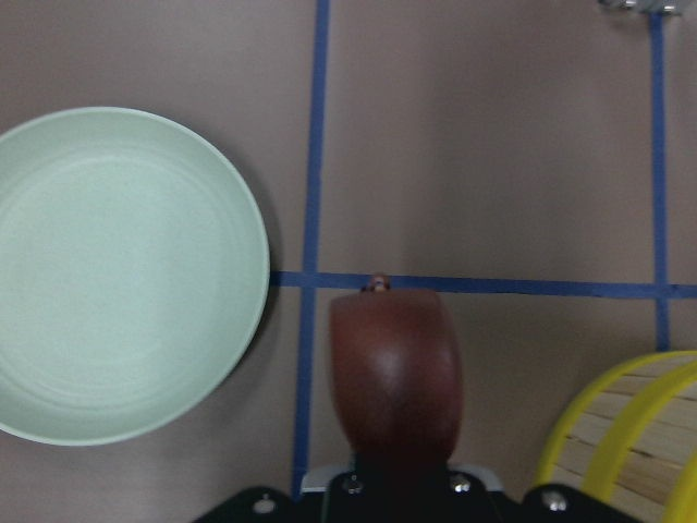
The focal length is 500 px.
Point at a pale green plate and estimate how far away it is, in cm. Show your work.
Location: (134, 247)
Edge pixels: (134, 110), (134, 435)
Span in the image = 435 - 110 = 325 px
Actual span ~ 19.2 cm
Distance from the camera = focal length * actual span / span in the image = 500 * 19.2 / 325 = 29.5 cm
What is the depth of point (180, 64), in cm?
33.8
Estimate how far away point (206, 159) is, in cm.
32.0
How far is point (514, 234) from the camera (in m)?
0.34
